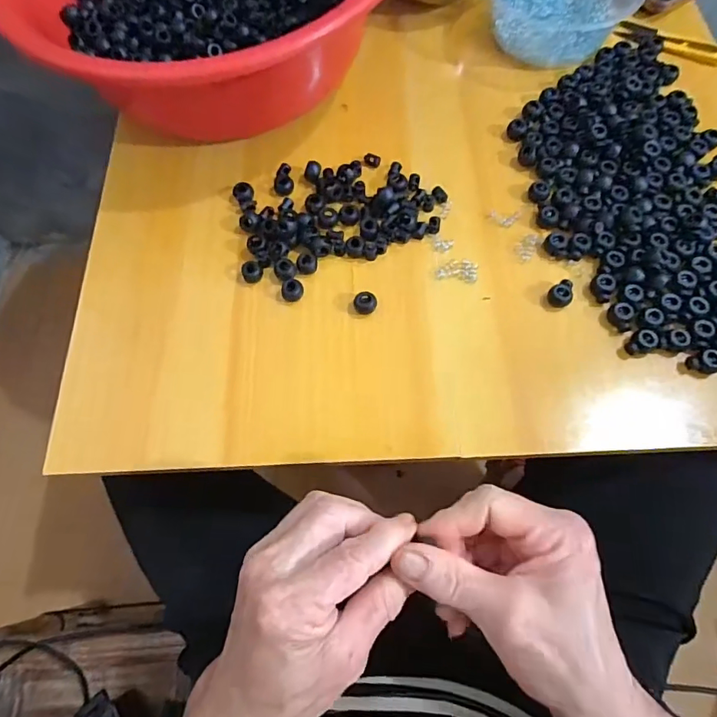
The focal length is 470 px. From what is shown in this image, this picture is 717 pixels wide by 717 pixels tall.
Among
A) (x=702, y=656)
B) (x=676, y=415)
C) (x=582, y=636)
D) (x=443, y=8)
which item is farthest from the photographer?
(x=702, y=656)

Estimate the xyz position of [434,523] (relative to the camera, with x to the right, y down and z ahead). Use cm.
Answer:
(4.0, 8.7, 24.9)

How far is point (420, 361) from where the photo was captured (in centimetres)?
35.5

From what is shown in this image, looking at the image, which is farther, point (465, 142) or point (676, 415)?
point (465, 142)

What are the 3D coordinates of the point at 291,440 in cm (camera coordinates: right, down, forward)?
(-4.8, 5.8, 33.6)

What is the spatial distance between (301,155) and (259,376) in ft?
0.699

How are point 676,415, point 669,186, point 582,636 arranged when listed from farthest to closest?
point 669,186 → point 676,415 → point 582,636

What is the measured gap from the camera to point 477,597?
8.55 inches

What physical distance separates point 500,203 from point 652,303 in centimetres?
14.5

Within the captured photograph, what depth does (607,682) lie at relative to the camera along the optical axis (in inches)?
8.21

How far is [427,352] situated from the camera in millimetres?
358

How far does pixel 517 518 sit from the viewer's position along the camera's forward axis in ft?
0.766

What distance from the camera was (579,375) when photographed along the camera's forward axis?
35.0 centimetres

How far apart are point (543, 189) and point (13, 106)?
94.7 centimetres

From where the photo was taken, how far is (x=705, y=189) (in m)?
0.391

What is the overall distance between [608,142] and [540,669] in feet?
1.327

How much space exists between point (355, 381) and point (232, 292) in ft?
0.418

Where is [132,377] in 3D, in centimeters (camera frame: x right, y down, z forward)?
(-17.2, 1.4, 36.1)

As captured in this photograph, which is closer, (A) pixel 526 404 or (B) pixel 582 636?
(B) pixel 582 636

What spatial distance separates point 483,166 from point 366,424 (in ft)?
0.845

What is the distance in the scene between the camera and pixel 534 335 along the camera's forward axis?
0.362m

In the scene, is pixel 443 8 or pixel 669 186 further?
pixel 443 8

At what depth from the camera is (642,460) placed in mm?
357
